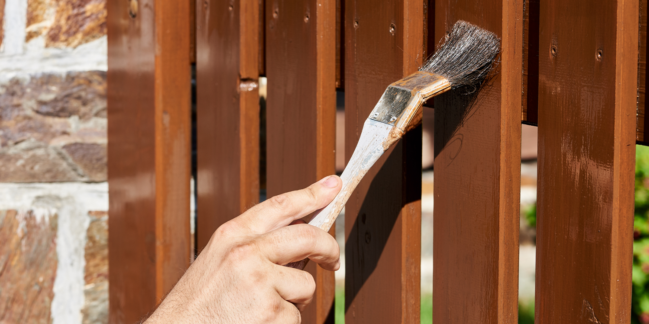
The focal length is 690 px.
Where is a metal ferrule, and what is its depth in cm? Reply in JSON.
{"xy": [407, 98], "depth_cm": 53.5}
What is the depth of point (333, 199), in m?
0.55
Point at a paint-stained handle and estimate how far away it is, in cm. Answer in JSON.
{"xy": [355, 172], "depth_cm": 54.7}
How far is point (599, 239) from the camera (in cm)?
50.3
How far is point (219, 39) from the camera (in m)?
0.81
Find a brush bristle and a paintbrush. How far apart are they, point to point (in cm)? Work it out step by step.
Brush bristle: at (464, 55), depth: about 55.1 cm
Paintbrush: at (407, 100), depth: about 53.4 cm
Gap across the image: about 6.1 cm
Depth gap = 55.1 - 53.4 = 1.7 cm
Total distance = sqrt(gap across the image^2 + depth gap^2) = sqrt(6.1^2 + 1.7^2) = 6.3 cm
